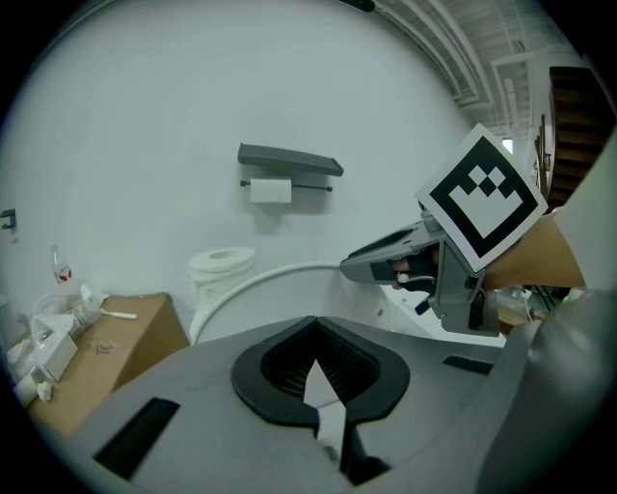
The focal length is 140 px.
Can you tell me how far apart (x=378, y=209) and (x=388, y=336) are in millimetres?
609

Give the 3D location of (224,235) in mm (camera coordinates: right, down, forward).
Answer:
(-258, -29, 388)

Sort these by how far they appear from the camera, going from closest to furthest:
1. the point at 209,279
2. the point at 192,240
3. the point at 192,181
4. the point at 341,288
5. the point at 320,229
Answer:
the point at 209,279 < the point at 341,288 < the point at 192,181 < the point at 192,240 < the point at 320,229

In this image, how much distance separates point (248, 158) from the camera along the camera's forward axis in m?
0.288

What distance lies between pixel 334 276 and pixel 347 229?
387 millimetres

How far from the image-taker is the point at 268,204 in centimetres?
41.9

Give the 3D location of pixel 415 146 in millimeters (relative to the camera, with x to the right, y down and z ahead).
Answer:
(552, -537, 597)

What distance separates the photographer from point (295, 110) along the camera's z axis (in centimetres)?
36.1

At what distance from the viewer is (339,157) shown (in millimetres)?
462

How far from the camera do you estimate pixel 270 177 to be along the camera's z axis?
0.357 metres

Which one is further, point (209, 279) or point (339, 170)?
point (339, 170)

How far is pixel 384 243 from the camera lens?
18.2 cm

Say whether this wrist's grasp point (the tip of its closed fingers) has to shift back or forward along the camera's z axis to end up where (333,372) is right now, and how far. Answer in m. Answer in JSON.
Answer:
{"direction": "back", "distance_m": 0.027}

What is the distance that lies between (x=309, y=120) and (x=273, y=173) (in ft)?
0.735

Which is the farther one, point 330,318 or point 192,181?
point 192,181

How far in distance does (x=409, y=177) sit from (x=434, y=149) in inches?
16.38

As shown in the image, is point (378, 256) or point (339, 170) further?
point (339, 170)

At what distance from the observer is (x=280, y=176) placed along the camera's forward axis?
378mm

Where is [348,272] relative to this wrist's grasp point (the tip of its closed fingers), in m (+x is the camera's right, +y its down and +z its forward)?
(0.035, -0.021, 0.060)

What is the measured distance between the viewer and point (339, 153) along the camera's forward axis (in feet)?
1.504

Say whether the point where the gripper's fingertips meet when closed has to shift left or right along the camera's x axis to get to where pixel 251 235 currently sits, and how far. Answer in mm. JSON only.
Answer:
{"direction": "left", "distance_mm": 193}

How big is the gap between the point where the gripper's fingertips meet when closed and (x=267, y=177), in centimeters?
36.4

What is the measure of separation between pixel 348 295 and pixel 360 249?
2.74 inches

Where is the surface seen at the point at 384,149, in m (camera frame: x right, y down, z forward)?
(0.309, -0.417, 0.523)

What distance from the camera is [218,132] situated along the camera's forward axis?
11.88 inches

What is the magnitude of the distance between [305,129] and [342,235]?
392 millimetres

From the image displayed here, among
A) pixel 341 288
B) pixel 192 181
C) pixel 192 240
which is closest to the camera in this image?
pixel 341 288
